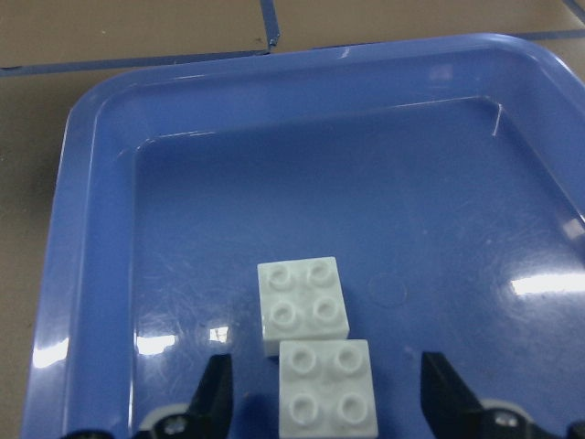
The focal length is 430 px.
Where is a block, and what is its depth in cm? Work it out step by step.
Location: (325, 398)
Edges: (280, 389), (372, 389)
Size in pixels = 372 − 280 = 92 px
True size ≈ 3.1 cm
Distance from the camera = focal length × true size ÷ size in pixels = 430 × 3.1 ÷ 92 = 14.5 cm
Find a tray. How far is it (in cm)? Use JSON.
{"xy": [421, 162], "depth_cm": 23.2}
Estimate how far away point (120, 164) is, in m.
0.220
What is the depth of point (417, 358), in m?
0.169
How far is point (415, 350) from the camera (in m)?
0.171
